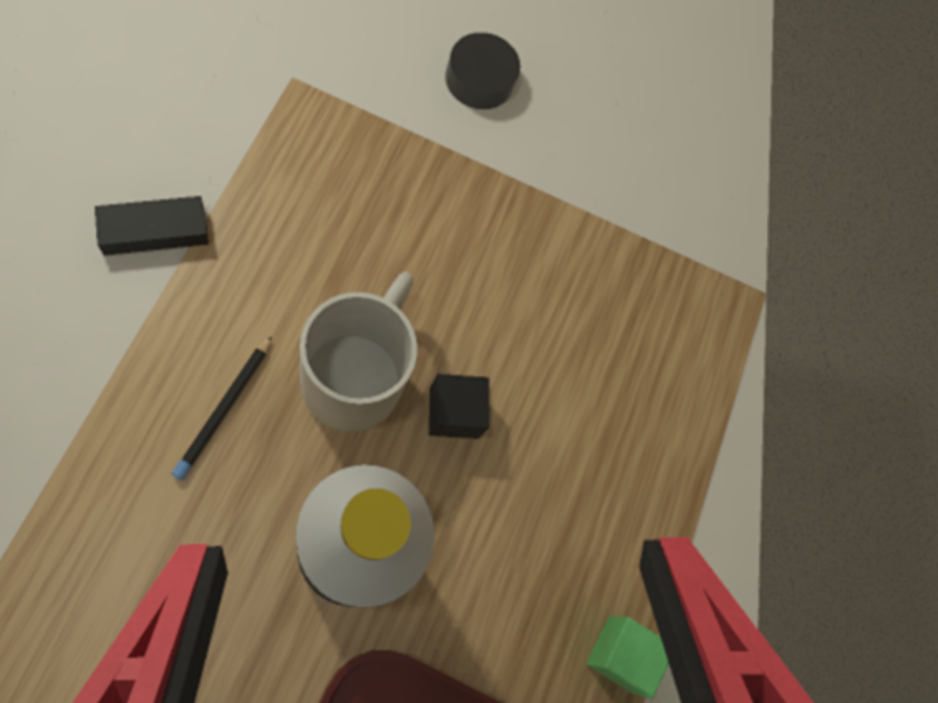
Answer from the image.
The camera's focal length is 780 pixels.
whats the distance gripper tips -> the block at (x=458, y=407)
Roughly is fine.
0.40m, roughly.
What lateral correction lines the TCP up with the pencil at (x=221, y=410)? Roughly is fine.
Looks like 0.13m to the left.
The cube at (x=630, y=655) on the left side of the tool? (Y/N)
N
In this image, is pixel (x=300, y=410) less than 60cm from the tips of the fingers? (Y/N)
Y
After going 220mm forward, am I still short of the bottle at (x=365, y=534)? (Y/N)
N
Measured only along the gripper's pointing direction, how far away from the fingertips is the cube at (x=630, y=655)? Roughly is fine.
Roughly 0.22m.
